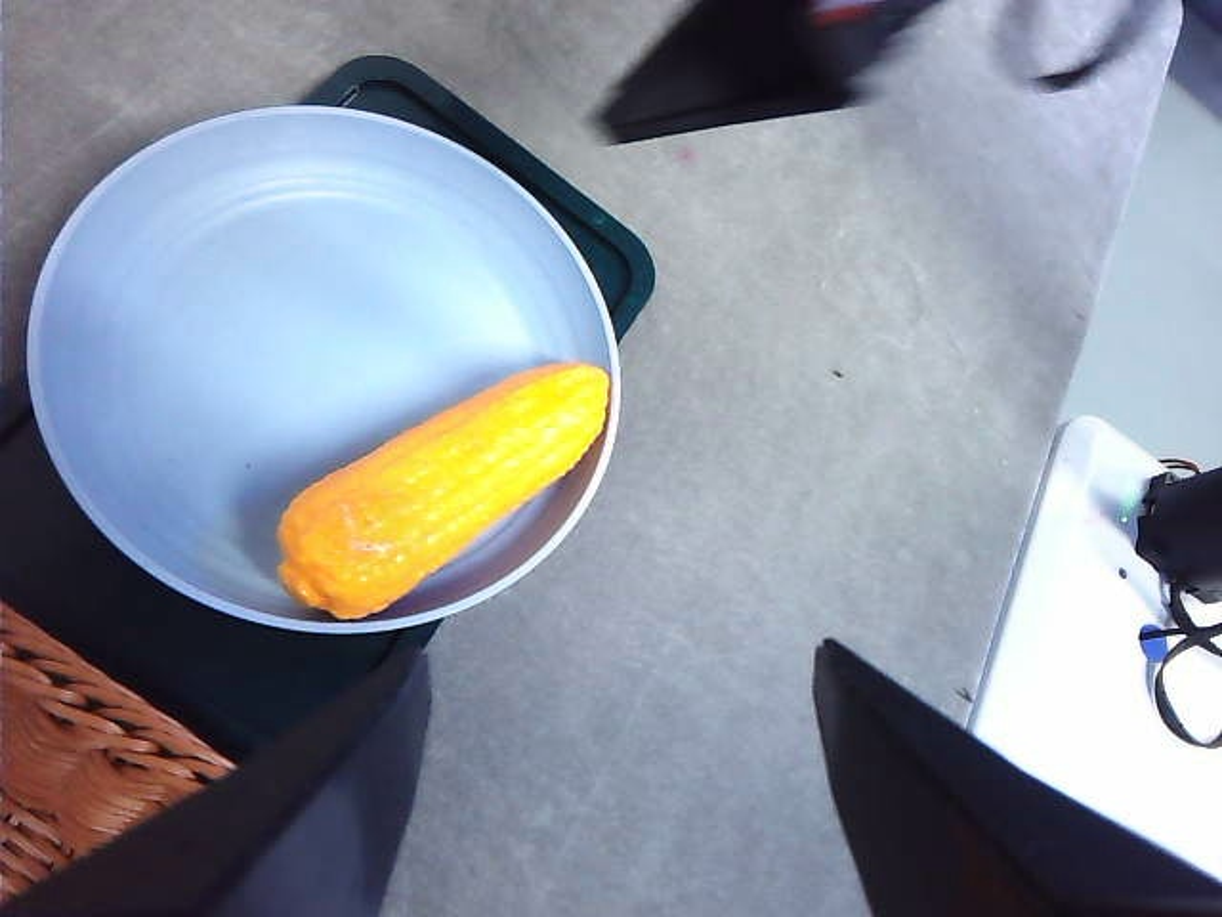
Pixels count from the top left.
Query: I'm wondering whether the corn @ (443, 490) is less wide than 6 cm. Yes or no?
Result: yes
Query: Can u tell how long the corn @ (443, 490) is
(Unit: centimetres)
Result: 13.1 cm
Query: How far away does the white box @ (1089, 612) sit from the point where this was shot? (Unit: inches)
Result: 17.6 in
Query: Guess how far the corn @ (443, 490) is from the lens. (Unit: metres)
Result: 0.280 m
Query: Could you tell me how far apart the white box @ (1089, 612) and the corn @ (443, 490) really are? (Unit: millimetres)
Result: 346 mm
